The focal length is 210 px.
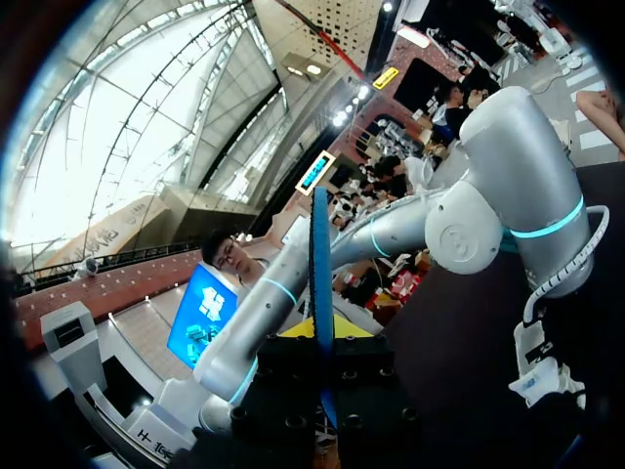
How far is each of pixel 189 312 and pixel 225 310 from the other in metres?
0.335

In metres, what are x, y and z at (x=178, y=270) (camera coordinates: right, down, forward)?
(-2.775, 0.554, 3.086)

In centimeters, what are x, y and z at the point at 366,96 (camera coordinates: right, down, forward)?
(125.5, -454.5, 524.7)

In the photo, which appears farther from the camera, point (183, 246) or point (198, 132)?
point (183, 246)

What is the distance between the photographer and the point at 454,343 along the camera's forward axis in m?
0.465

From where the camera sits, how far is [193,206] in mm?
4511

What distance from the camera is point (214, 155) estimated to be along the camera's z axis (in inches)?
191.47

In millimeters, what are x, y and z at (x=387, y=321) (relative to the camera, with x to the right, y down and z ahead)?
(583, 788, 1824)

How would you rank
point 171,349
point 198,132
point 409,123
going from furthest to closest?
1. point 409,123
2. point 198,132
3. point 171,349

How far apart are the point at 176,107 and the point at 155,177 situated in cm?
166.8

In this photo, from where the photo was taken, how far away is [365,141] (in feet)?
19.911

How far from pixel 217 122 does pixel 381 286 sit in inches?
211.36

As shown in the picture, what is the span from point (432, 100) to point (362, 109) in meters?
2.248

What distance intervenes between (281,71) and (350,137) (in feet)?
10.498

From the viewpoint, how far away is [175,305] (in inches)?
95.51

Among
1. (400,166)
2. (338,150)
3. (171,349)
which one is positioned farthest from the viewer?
(338,150)

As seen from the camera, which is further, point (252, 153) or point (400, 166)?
point (252, 153)

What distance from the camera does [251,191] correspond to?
6.594m

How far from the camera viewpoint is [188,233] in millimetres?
4720

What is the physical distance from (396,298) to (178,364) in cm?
257.3

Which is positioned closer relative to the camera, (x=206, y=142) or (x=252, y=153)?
(x=206, y=142)

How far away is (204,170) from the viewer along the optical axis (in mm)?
4860

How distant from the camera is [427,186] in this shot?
1954 millimetres
